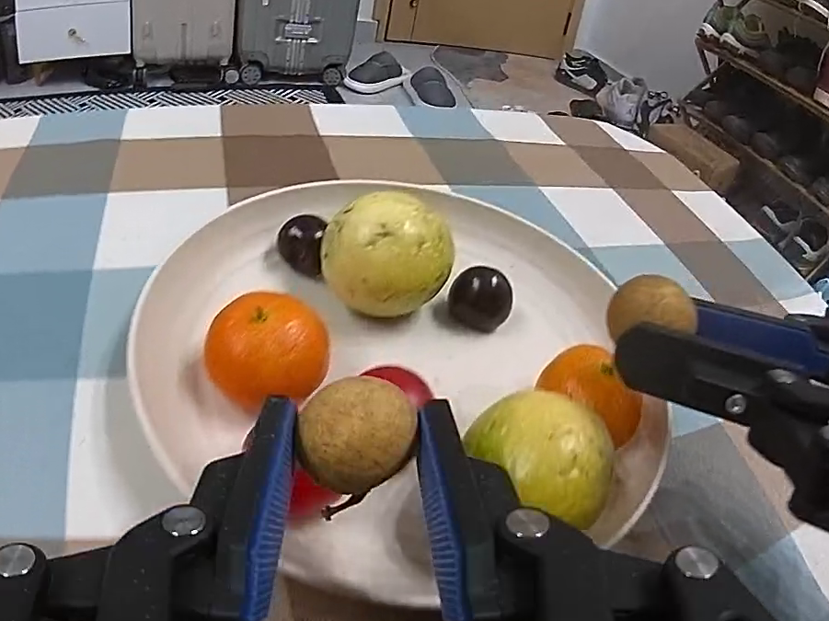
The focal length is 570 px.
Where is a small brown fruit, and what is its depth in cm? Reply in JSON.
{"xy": [356, 434], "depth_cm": 10.8}
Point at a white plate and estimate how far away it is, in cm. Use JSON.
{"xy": [557, 253], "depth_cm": 25.3}
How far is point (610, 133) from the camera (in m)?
0.468
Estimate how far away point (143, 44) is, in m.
1.561
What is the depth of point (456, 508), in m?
0.085
